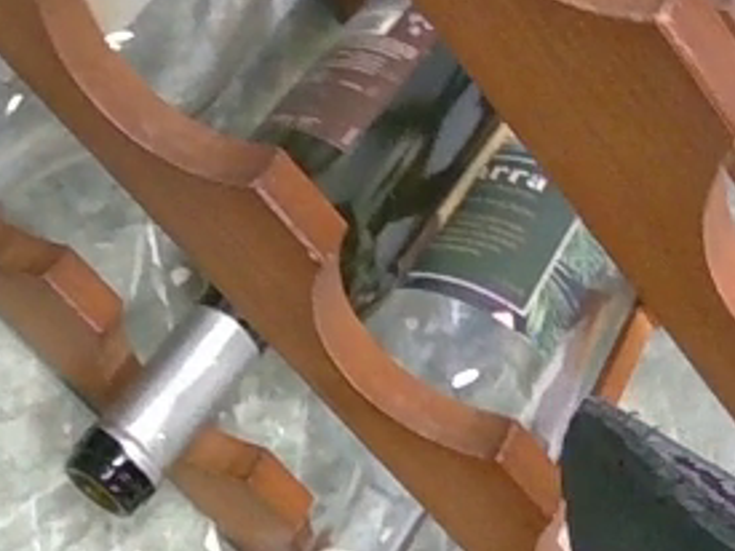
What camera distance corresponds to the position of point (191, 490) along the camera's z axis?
15.72 inches

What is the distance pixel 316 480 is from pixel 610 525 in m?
0.307

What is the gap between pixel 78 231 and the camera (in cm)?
39.9

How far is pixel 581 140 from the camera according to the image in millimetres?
205

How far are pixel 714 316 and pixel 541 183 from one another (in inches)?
8.91

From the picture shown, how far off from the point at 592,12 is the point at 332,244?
105 millimetres

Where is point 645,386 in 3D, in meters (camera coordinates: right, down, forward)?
(0.139, 0.056, 0.597)

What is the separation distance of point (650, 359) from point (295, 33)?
0.258m

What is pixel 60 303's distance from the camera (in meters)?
0.348

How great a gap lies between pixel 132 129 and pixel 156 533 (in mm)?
182

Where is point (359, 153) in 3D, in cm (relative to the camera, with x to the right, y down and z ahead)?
(-0.4, -4.1, 39.2)

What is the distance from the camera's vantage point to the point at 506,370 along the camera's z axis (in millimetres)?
411

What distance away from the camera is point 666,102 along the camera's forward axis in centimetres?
19.2

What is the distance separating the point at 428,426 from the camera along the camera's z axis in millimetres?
303

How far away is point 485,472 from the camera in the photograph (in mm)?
302

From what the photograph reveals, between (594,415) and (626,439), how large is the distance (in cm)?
1.2

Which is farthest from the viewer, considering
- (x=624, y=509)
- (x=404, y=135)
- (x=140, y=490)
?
(x=404, y=135)

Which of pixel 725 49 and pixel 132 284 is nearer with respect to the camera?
pixel 725 49

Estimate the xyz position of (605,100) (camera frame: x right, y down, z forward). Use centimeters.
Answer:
(3.9, -2.9, 19.7)

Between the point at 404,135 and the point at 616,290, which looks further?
the point at 616,290

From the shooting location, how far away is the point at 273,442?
0.433 metres

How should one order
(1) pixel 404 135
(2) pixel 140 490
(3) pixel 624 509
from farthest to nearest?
(1) pixel 404 135 > (2) pixel 140 490 > (3) pixel 624 509
